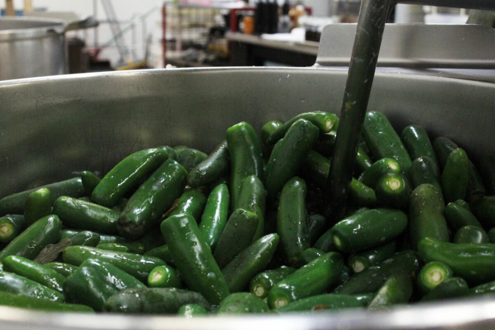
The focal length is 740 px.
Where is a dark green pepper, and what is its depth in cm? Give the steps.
Location: (194, 258)
Endpoints: (170, 217), (218, 302)
Span in pixels = √((218 - 170)² + (302 - 217)²) = 98 px
Real span ≈ 8.5 cm
Distance from the camera = focal length × real span / span in pixels = 740 × 8.5 / 98 = 64.2 cm
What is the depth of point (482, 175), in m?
0.74
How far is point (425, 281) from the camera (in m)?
0.62
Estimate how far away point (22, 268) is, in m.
0.64
